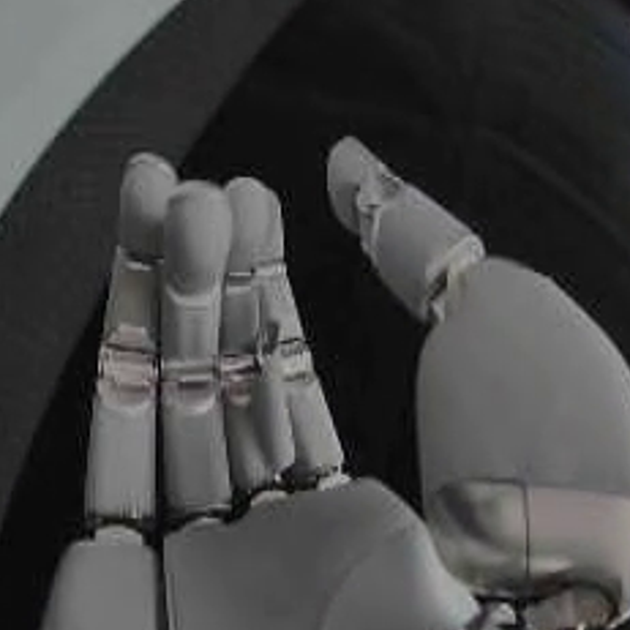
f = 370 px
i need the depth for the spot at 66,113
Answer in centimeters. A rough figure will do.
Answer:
16 cm
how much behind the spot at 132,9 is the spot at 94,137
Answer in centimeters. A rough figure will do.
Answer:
3 cm
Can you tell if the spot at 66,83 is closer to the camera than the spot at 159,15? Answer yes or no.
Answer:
yes
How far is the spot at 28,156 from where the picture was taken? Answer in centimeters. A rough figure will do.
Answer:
15 cm
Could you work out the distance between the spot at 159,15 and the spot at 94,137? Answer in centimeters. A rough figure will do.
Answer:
7 cm
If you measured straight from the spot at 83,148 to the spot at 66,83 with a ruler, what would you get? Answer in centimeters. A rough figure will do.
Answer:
5 cm
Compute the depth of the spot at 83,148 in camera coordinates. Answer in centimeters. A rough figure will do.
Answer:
19 cm
